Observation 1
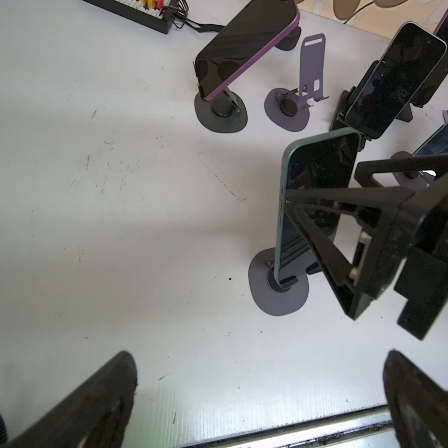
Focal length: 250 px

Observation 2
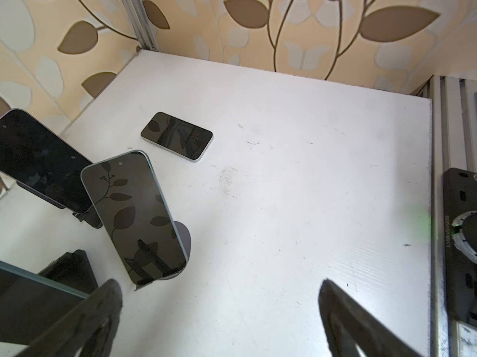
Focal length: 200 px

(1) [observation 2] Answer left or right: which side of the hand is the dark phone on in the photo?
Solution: Left.
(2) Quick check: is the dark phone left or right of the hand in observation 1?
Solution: Right.
